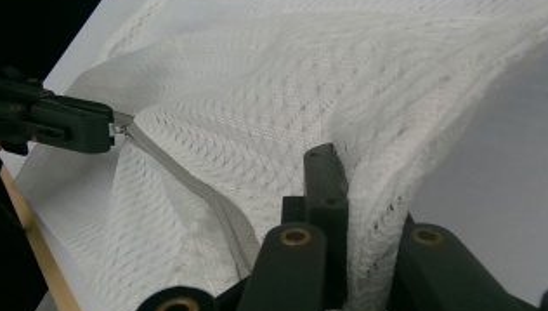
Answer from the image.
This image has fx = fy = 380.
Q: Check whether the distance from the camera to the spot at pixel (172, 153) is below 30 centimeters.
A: yes
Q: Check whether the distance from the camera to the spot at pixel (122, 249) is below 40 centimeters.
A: yes
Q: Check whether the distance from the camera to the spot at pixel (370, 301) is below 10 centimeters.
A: yes
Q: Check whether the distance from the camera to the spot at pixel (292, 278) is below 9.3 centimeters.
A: yes
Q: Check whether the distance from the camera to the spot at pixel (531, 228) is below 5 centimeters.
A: no
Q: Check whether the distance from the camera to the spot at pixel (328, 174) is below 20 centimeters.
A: yes
